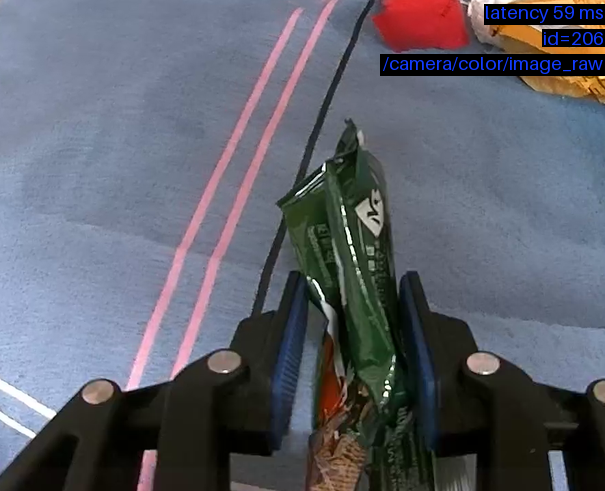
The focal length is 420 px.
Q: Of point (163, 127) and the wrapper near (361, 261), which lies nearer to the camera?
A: the wrapper near (361, 261)
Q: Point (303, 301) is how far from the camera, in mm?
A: about 107 mm
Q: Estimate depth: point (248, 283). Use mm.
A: about 156 mm
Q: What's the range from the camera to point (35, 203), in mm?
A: about 166 mm
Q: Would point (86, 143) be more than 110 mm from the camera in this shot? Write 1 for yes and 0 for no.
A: 1
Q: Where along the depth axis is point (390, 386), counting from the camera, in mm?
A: about 92 mm
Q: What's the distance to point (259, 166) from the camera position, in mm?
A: about 177 mm
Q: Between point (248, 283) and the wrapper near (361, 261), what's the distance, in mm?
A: about 67 mm
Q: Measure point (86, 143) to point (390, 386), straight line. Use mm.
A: about 173 mm
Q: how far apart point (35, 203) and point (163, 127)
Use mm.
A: about 72 mm
